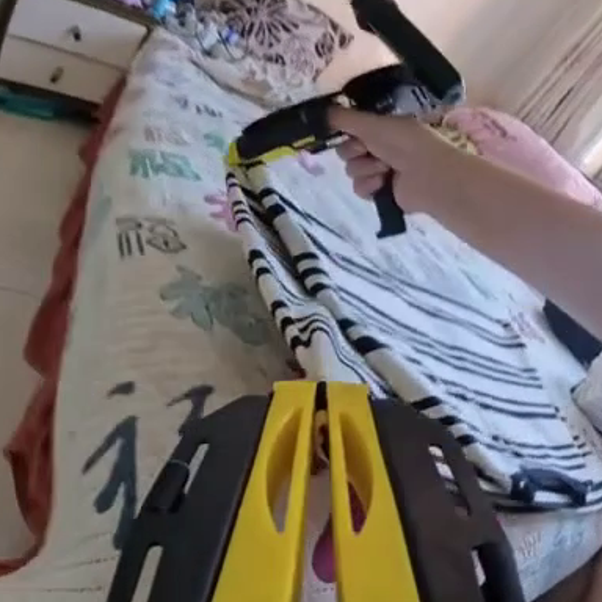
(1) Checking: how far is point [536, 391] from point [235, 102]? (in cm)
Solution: 103.7cm
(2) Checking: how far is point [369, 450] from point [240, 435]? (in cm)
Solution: 3.0cm
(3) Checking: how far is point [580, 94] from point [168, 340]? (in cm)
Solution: 283.9cm
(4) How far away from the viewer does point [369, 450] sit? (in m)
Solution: 0.092m
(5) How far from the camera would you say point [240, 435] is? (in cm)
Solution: 9.7cm
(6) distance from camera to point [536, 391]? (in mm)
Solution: 698mm
